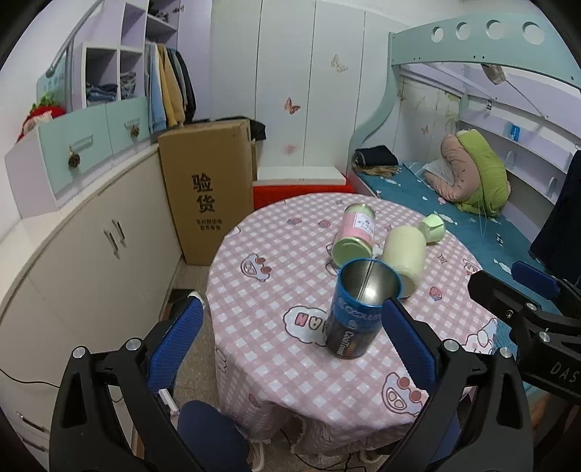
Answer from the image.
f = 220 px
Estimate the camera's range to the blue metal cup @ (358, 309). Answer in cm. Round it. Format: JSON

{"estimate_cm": 19}

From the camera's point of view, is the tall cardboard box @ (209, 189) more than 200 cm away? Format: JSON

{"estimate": false}

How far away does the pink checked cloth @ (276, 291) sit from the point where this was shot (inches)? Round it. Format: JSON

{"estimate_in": 13}

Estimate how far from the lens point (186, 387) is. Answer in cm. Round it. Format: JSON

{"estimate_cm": 75}

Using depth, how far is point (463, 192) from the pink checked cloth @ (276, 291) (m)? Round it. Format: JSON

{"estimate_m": 1.53}

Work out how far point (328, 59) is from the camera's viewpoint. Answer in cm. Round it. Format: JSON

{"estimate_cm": 128}

